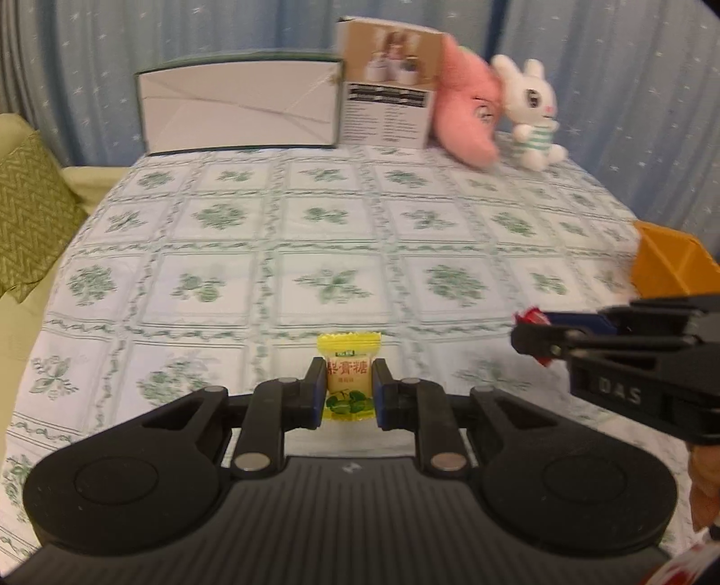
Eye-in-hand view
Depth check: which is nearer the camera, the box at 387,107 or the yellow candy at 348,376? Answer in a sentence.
It's the yellow candy.
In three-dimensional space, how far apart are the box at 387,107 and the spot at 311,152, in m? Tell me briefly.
Straight line: 0.124 m.
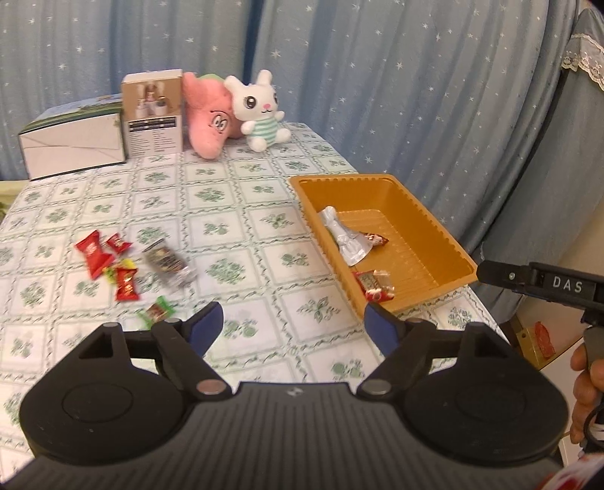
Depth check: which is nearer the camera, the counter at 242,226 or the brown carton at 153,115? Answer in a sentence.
It's the counter.
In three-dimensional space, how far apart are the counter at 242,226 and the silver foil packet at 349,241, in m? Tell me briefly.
Straight line: 0.167 m.
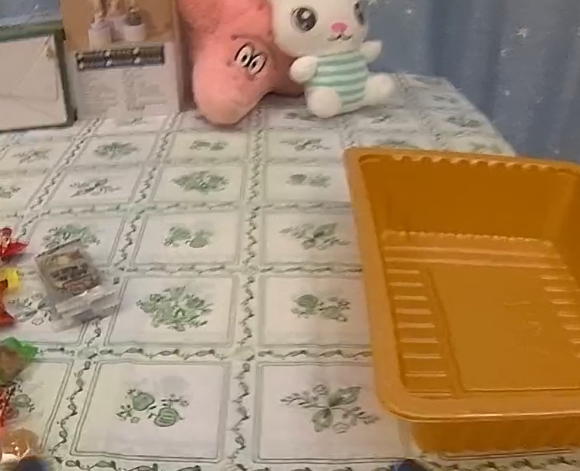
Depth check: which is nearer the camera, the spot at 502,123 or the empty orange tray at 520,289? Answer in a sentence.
It's the empty orange tray at 520,289.
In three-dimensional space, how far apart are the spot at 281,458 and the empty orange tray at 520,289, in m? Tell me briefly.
Straight line: 0.232 m.
